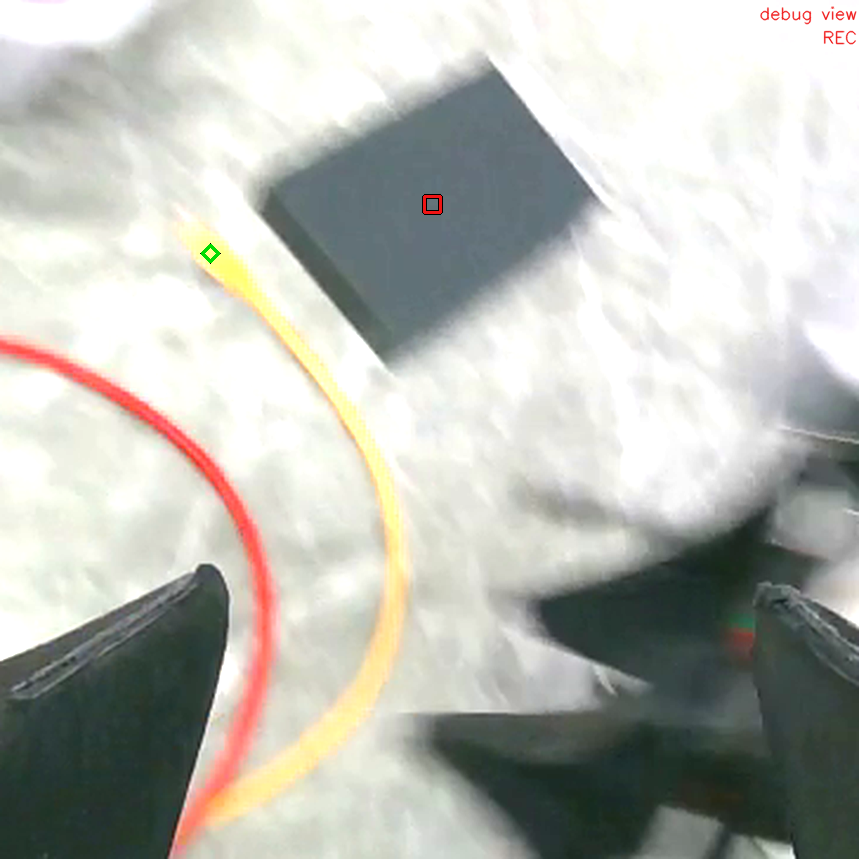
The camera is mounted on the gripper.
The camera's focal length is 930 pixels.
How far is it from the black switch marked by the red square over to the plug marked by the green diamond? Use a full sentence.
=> A straight line from the black switch marked by the red square to the plug marked by the green diamond would be 10.8 cm long.
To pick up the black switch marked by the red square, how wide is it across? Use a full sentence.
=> In reality, the black switch marked by the red square is 9.6 cm wide.
